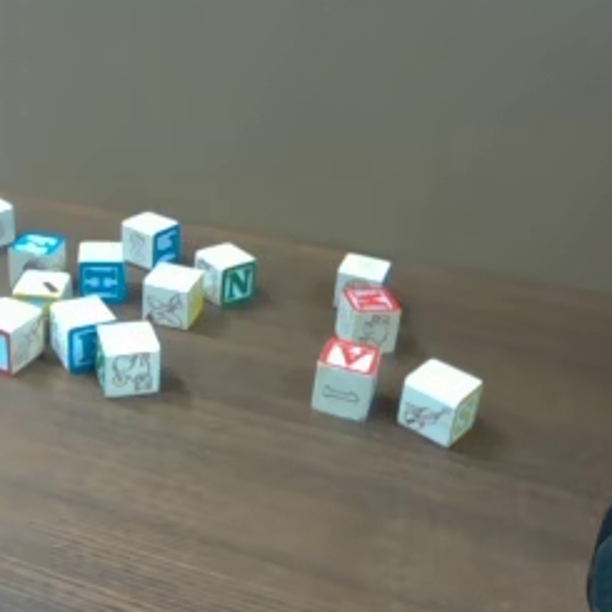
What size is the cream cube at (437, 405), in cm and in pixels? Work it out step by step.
Physical size: about 3.9 cm
Endpoints: (423, 437), (454, 368)
Size in pixels = sqrt((454 - 423)^2 + (437 - 368)^2) = 76 px
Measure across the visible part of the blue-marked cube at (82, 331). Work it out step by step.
Physical size: about 4.1 cm
Endpoints: (82, 298), (82, 370)
Size in pixels = 370 - 298 = 72 px
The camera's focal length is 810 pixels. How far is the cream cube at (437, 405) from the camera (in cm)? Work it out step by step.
Distance = focal length * physical size / size in pixels = 810 * 3.9 / 76 = 41.6 cm
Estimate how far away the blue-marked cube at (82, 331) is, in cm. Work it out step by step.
Distance = focal length * physical size / size in pixels = 810 * 4.1 / 72 = 46.1 cm
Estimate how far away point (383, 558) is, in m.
0.350
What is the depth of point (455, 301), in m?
0.567
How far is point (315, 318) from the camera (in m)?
0.536
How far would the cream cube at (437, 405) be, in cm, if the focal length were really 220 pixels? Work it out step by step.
Distance = focal length * physical size / size in pixels = 220 * 3.9 / 76 = 11.3 cm
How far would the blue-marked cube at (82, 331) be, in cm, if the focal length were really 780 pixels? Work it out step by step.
Distance = focal length * physical size / size in pixels = 780 * 4.1 / 72 = 44.4 cm
